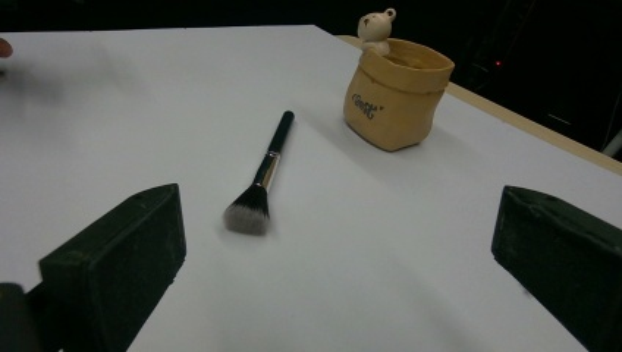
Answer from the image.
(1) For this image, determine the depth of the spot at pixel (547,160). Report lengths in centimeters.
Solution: 30.7 cm
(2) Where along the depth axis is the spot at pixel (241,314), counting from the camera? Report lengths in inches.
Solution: 6.1 in
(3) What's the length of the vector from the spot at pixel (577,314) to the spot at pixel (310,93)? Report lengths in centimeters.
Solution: 32.8 cm
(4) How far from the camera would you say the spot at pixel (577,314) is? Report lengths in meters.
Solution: 0.067 m
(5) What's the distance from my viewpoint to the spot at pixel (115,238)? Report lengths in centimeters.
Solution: 5.5 cm
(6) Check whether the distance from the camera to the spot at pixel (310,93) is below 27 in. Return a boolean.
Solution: True
